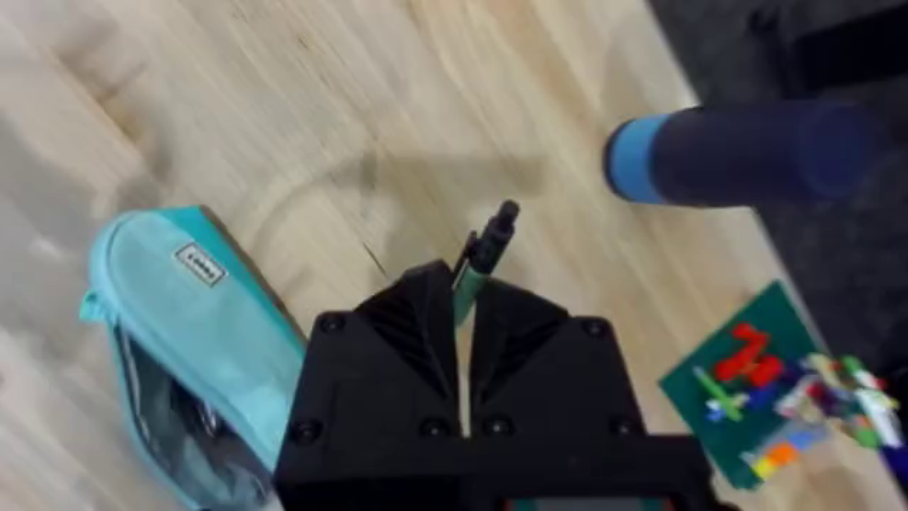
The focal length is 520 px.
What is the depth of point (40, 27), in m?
0.372
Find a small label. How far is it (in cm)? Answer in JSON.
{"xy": [193, 257], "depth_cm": 36.6}
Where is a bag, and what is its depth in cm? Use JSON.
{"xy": [206, 342], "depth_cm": 34.9}
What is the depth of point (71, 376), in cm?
40.1
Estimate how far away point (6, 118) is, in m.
0.372
